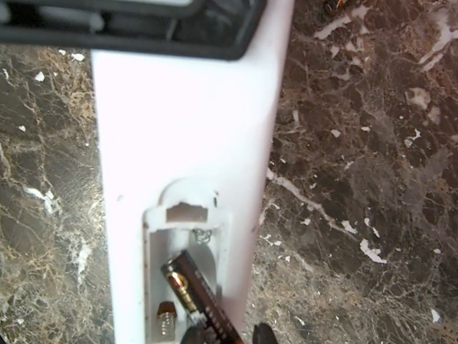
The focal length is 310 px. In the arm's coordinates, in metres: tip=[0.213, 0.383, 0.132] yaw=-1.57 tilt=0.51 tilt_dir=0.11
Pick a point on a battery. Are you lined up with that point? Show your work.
Battery: pixel (204, 309)
Going straight down, the gripper lands at: (223, 342)
Gap right in the picture ≈ -0.006 m
Gap up in the picture ≈ 0.010 m
Picture right, in the arm's axes = (cos(yaw), sin(yaw)) = (cos(-1.57), sin(-1.57)) = (0.001, -1.000)
Picture up, in the arm's axes = (-sin(yaw), cos(yaw)) = (1.000, 0.001)
Move = gap right * picture right + gap up * picture up = -0.006 * (0.001, -1.000) + 0.010 * (1.000, 0.001) = (0.010, 0.006) m
Goal = tip + move = (0.213, 0.383) + (0.010, 0.006) = (0.223, 0.389) m
Distance to move = sqrt(0.010^2 + 0.006^2) = 0.012 m
Lined up (within 0.02 m)? 0.012 < 0.02, so yes
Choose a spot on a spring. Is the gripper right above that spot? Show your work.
Spring: pixel (165, 323)
Going straight down, the gripper lands at: (223, 342)
Gap right in the picture ≈ -0.023 m
Gap up in the picture ≈ -0.003 m
Picture right, in the arm's axes = (cos(yaw), sin(yaw)) = (cos(-1.57), sin(-1.57)) = (0.001, -1.000)
Picture up, in the arm's axes = (-sin(yaw), cos(yaw)) = (1.000, 0.001)
Move = gap right * picture right + gap up * picture up = -0.023 * (0.001, -1.000) + (-0.003) * (1.000, 0.001) = (-0.003, 0.023) m
Goal = tip + move = (0.213, 0.383) + (-0.003, 0.023) = (0.210, 0.406) m
Distance to move = sqrt((-0.003)^2 + 0.023^2) = 0.023 m
Lined up (within 0.02 m)? 0.023 >= 0.02, so no
